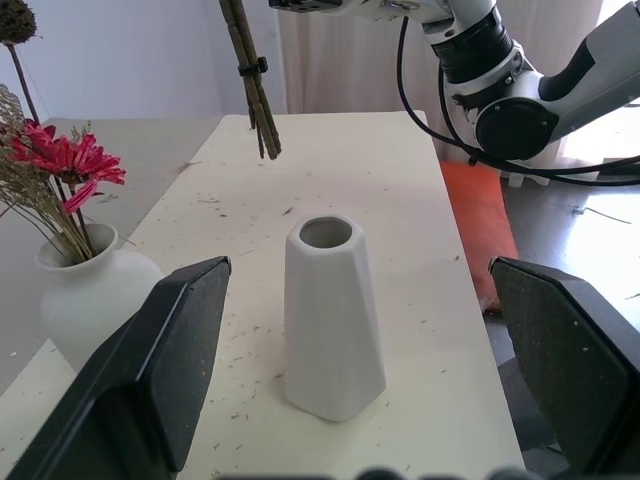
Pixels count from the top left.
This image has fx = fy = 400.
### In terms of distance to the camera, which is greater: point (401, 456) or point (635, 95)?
point (635, 95)

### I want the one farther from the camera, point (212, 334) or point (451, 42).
point (451, 42)

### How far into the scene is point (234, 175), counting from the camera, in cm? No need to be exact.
58 cm

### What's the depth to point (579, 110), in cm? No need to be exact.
32 cm

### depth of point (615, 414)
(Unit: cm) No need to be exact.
6 cm

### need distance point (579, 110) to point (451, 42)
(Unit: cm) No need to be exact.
12 cm

